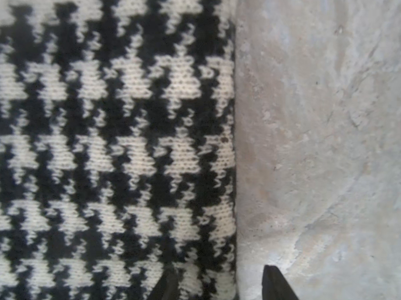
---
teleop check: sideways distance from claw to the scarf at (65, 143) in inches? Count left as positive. +2.9
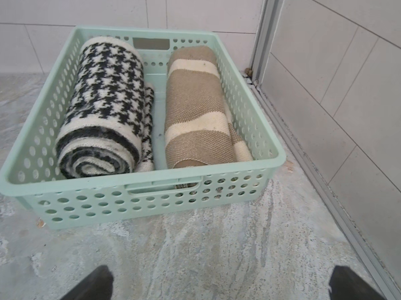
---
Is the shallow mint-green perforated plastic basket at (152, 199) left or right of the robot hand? left
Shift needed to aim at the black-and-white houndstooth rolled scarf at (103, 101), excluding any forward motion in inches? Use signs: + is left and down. [+5.7, -0.3]
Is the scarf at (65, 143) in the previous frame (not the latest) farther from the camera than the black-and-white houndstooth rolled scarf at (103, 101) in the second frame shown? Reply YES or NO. NO
